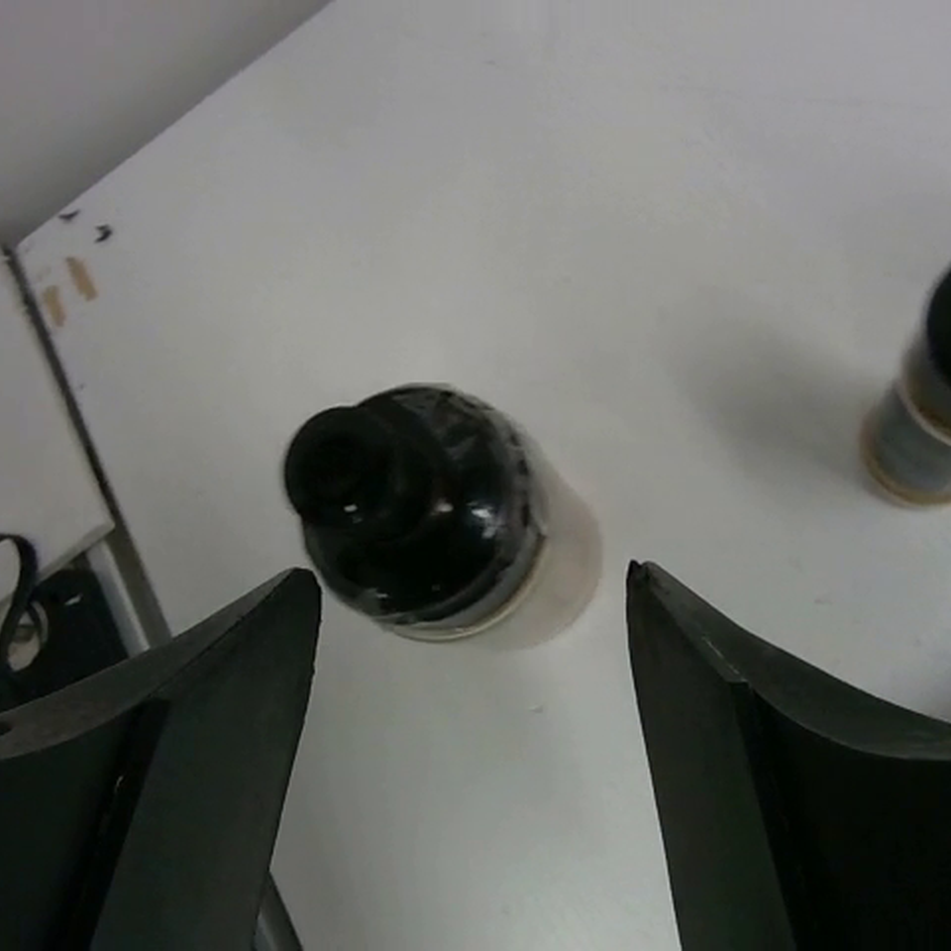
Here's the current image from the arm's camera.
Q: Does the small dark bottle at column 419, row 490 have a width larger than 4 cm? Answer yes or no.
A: Yes
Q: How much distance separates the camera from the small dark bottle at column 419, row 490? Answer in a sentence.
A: The small dark bottle at column 419, row 490 has a depth from the camera of 15.7 cm.
